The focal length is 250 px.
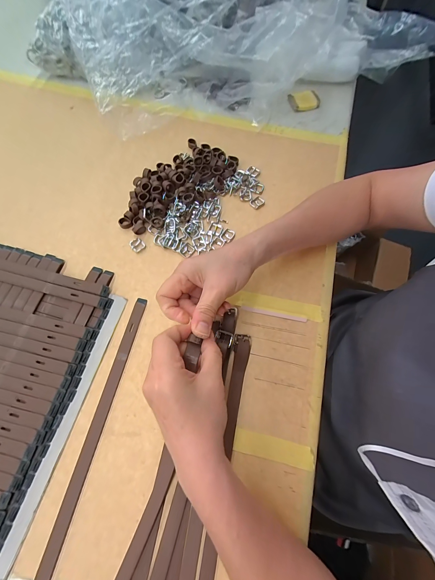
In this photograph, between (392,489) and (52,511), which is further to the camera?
(52,511)

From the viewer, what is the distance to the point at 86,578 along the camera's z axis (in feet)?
0.85

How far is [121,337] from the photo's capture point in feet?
1.13

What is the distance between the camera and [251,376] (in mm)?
329

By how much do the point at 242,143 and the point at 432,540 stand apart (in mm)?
534

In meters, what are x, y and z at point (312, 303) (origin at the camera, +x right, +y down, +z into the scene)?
(0.135, 0.019, 0.361)

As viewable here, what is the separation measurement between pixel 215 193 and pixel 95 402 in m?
0.36

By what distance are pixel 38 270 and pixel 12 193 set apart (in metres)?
0.17

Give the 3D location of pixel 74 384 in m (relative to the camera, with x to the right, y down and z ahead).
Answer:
(-0.182, 0.120, 0.322)

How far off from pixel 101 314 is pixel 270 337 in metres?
0.24

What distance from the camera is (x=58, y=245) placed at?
0.39m

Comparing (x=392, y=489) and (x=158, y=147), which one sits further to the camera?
(x=158, y=147)

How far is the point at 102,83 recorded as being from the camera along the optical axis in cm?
41.1

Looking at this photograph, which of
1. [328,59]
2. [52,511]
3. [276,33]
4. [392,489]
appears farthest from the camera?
[328,59]

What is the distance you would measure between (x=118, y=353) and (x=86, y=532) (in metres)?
0.19

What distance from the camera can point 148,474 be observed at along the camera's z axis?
0.956 feet

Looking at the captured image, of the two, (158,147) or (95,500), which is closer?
(95,500)

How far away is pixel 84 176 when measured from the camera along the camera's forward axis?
43.7 centimetres

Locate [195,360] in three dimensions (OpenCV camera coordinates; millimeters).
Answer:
(-23, 73, 265)

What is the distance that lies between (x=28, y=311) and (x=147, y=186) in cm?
25.3

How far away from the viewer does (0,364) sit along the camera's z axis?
0.32 meters

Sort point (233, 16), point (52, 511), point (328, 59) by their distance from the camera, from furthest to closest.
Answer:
1. point (233, 16)
2. point (328, 59)
3. point (52, 511)

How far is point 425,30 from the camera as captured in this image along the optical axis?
410 mm
